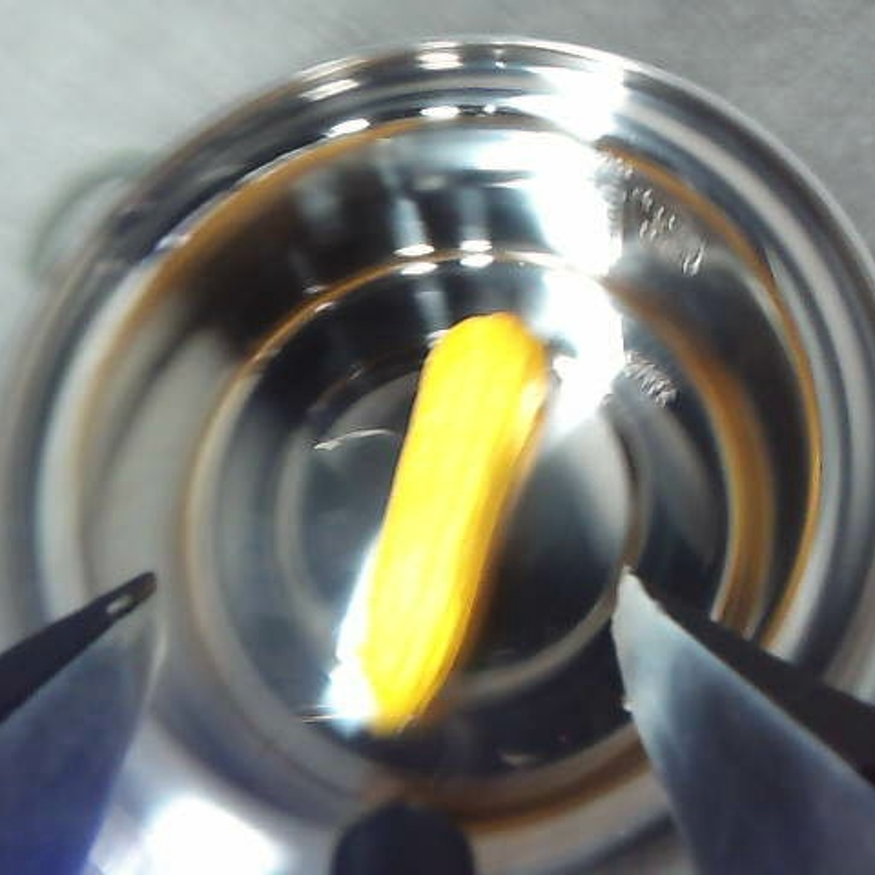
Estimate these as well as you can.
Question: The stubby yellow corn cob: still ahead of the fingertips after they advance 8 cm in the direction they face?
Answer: Yes.

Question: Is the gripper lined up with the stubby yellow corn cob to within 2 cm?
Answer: No.

